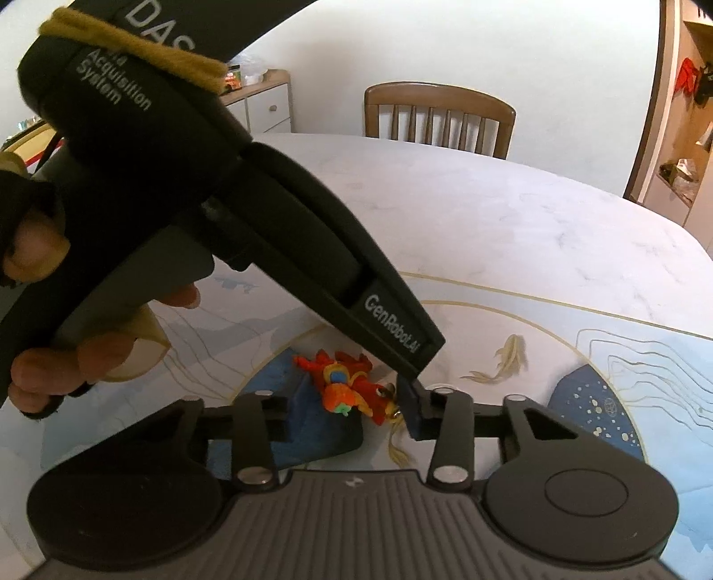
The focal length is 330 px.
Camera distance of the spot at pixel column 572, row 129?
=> The estimated depth of the spot at pixel column 572, row 129 from the camera is 835 mm.
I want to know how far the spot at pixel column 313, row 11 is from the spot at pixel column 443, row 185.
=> Between the spot at pixel column 313, row 11 and the spot at pixel column 443, row 185, the distance is 949 mm.
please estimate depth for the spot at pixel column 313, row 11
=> From where the picture was taken, the spot at pixel column 313, row 11 is about 786 mm away.
